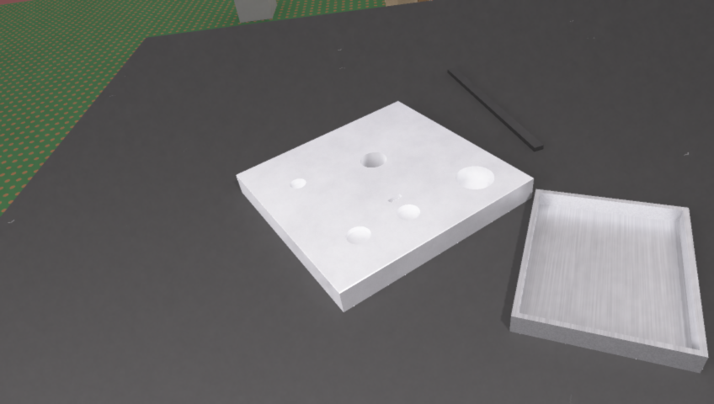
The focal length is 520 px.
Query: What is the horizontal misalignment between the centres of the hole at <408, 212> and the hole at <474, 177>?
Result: 7.1 centimeters.
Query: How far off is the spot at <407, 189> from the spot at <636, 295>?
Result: 18.9 centimeters.
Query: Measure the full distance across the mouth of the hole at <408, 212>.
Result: 1.9 centimeters.
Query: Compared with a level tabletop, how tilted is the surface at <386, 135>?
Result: 0°.
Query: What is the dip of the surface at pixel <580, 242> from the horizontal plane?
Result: 0°.
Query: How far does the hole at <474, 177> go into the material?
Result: 1.4 centimeters.
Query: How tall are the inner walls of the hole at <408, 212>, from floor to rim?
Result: 0.5 centimeters.
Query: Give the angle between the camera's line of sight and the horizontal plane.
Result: 39°.
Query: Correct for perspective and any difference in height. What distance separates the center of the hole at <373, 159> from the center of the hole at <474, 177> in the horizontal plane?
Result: 9.7 centimeters.
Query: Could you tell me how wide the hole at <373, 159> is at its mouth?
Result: 2.5 centimeters.
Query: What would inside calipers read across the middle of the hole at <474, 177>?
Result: 3.3 centimeters.
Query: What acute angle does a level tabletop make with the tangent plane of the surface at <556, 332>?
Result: 90°.
